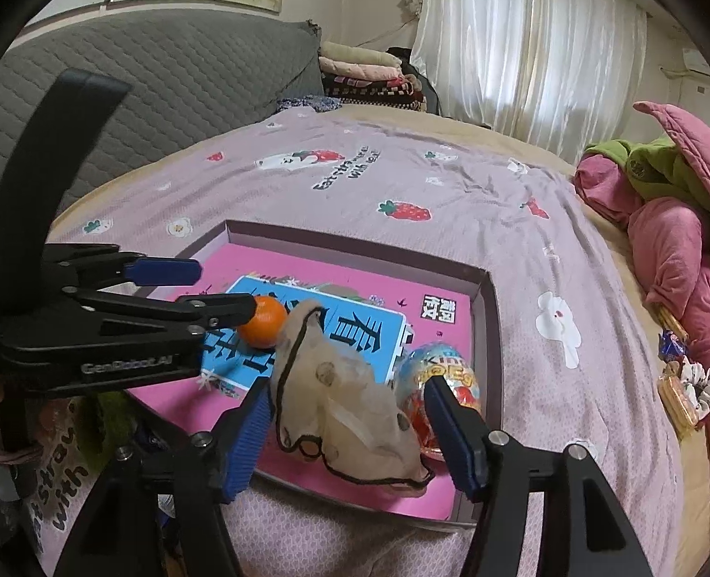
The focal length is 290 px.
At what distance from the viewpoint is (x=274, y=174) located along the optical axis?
477mm

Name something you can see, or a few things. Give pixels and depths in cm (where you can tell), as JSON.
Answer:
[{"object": "grey headboard", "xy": [144, 96]}, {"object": "shallow box tray", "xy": [355, 248], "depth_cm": 29.4}, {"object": "foil-wrapped toy egg", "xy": [460, 375], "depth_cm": 14.2}, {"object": "orange", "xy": [262, 328], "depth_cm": 19.5}, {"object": "beige mesh pouch", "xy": [351, 401]}, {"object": "scrunchie", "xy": [683, 387]}]

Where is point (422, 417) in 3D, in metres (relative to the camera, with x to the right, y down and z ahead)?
(0.034, 0.065, 0.132)

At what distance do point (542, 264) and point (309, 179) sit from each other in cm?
39.0

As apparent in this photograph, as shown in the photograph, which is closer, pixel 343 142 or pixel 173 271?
pixel 173 271

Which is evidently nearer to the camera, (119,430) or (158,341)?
(158,341)

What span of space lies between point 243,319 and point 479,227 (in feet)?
1.18

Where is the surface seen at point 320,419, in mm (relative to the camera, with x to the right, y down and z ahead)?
(-14, 52, 106)

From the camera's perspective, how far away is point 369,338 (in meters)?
0.23

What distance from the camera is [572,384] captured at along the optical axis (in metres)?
0.19

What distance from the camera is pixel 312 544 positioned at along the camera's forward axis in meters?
0.11

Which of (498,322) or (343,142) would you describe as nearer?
(498,322)

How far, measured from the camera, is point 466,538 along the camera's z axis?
0.11m

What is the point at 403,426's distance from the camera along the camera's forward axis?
10.5 centimetres

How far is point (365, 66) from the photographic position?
54.98 inches

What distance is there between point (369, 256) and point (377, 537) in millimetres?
247

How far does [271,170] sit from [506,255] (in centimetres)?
42.2

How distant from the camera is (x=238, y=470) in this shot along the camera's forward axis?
0.07m
